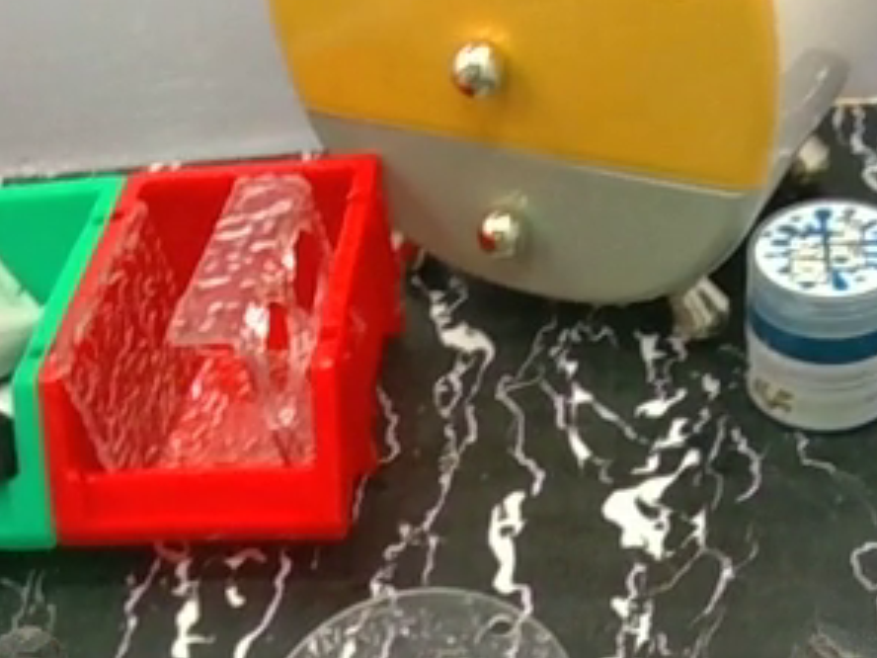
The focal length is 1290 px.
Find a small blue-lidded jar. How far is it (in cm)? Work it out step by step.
Location: (828, 259)
Edge pixels: (831, 200), (831, 431)
Size in the image = 431 - 200 = 231 px
Actual size ≈ 9.2 cm
Distance = focal length * actual size / size in the image = 1290 * 9.2 / 231 = 51.4 cm
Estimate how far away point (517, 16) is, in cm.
48.0
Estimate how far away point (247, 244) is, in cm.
49.6
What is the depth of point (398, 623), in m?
0.491
